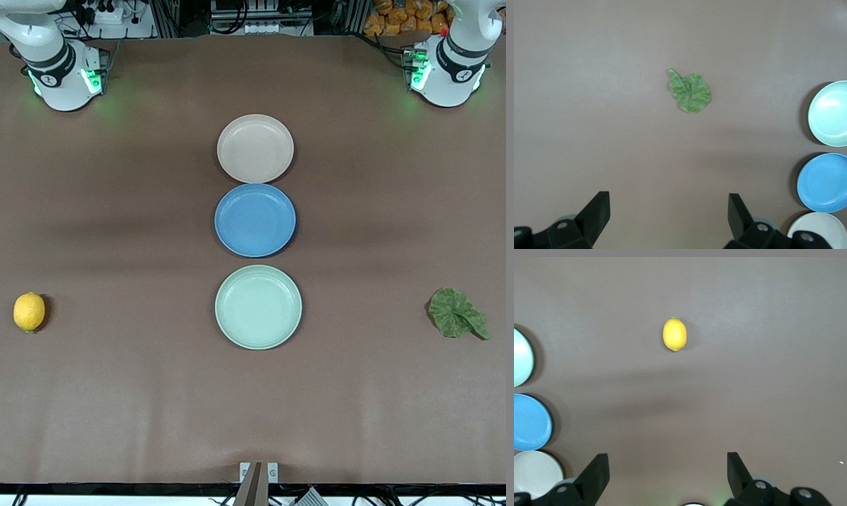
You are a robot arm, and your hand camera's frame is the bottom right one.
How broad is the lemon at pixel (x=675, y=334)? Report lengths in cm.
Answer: 6.6 cm
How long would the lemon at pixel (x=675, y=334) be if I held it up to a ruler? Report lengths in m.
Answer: 0.094 m
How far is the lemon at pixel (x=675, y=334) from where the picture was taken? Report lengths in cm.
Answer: 52.6 cm
